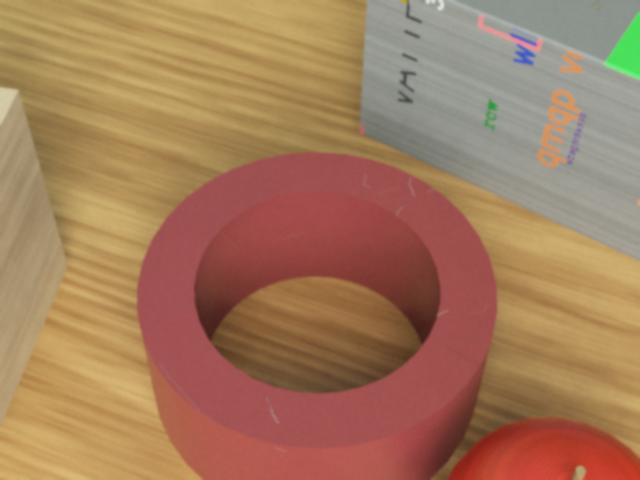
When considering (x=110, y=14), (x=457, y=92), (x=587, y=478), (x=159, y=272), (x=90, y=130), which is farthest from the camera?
(x=110, y=14)

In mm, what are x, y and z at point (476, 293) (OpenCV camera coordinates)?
(48, 16, 345)

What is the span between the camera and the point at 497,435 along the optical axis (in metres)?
0.314

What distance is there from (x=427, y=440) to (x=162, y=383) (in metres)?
0.080

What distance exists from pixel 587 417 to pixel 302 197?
0.393ft

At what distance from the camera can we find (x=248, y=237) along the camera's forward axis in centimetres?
37.6

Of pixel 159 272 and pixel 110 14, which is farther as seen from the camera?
pixel 110 14

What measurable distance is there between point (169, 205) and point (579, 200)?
153 mm

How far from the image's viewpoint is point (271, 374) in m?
0.382

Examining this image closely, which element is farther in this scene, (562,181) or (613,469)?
(562,181)

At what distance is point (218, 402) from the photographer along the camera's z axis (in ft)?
1.053

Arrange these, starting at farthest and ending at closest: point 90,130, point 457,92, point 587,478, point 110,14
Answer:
point 110,14 > point 90,130 > point 457,92 > point 587,478

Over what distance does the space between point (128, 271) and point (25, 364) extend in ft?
0.167

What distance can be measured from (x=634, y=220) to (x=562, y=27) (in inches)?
3.05

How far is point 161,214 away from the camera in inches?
16.70

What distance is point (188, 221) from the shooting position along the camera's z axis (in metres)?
0.361

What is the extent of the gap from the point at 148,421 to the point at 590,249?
0.173 meters

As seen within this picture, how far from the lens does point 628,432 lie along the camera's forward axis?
0.370 metres

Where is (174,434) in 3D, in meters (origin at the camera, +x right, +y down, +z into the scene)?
(-0.046, 0.061, 0.354)

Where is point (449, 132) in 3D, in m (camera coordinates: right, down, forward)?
(0.049, -0.040, 0.421)

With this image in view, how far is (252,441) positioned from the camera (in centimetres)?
31.5

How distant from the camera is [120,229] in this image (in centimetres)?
42.0

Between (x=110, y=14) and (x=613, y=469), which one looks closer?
(x=613, y=469)
